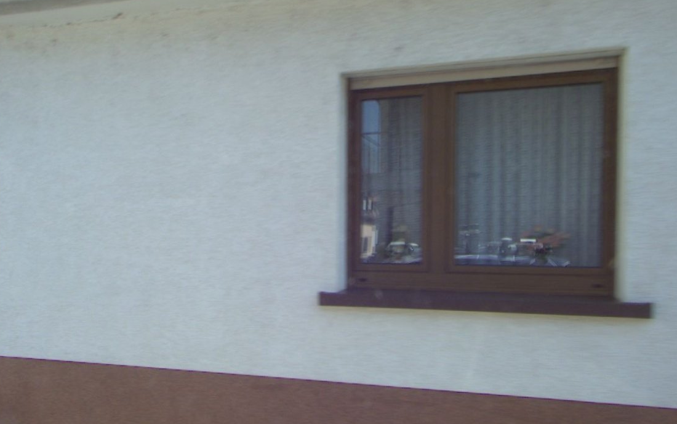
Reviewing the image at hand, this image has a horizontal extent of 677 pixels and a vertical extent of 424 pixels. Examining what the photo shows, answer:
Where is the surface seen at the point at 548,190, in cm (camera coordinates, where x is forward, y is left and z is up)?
(398, -133, 12)

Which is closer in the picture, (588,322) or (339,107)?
(588,322)

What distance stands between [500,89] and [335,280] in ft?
4.78

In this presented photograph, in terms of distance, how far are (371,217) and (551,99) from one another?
1335 mm

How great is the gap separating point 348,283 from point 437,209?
71cm

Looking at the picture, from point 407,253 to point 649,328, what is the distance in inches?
55.3

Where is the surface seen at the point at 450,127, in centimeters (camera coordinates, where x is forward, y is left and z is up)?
(379, -68, 49)

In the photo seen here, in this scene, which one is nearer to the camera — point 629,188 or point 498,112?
point 629,188

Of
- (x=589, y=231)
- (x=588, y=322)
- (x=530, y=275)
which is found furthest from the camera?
(x=589, y=231)

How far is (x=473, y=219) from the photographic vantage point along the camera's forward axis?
158 inches

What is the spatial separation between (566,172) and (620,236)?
58 centimetres

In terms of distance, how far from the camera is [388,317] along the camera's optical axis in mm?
3612

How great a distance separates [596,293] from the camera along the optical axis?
3547 mm

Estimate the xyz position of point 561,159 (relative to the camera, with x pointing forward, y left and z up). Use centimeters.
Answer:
(400, -141, 31)

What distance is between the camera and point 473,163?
404 cm

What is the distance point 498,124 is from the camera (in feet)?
13.2

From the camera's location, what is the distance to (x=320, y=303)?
3706 millimetres

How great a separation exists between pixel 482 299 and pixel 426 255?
16.5 inches

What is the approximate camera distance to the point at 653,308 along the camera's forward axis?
3.23m

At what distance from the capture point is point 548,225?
12.9 ft

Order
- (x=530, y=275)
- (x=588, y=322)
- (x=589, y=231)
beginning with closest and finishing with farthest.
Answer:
(x=588, y=322) → (x=530, y=275) → (x=589, y=231)

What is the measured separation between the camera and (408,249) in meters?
4.00
